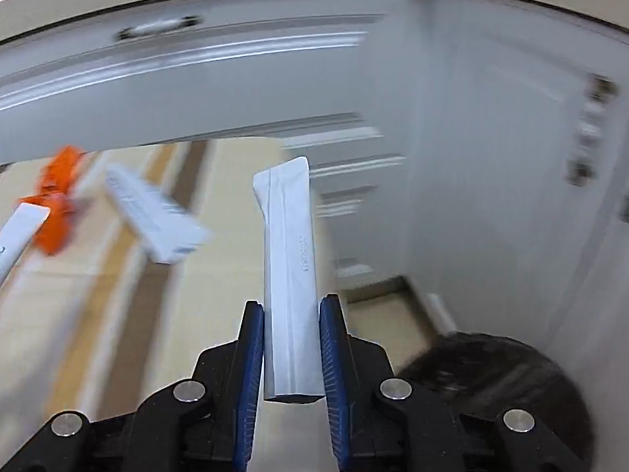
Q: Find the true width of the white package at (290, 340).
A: 1.6 centimetres
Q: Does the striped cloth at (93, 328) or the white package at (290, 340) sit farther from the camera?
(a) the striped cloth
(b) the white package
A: a
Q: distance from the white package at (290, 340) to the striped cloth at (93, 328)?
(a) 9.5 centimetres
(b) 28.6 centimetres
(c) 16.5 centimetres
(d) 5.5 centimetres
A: c
